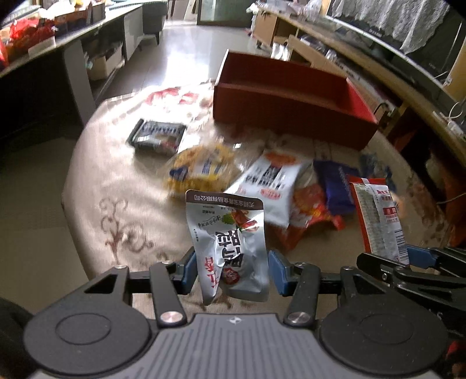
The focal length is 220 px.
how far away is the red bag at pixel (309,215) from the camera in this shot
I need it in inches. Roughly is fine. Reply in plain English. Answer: From the lens, the red bag at pixel (309,215) is about 9 inches away.
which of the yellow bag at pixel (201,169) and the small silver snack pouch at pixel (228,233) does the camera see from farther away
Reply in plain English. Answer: As for the yellow bag at pixel (201,169) and the small silver snack pouch at pixel (228,233), the farther away is the yellow bag.
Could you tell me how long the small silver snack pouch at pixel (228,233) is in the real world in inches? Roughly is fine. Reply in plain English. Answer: Judging from the image, the small silver snack pouch at pixel (228,233) is about 3 inches long.
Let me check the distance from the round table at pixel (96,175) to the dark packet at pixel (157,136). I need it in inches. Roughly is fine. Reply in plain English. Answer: The round table at pixel (96,175) and the dark packet at pixel (157,136) sit about 4 inches from each other.
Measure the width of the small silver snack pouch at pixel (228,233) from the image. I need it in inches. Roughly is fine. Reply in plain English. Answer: From the image, the width of the small silver snack pouch at pixel (228,233) is estimated at 2 inches.
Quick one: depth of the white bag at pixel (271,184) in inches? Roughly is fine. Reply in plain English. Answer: Seen from the camera, the white bag at pixel (271,184) lies at a depth of 9 inches.
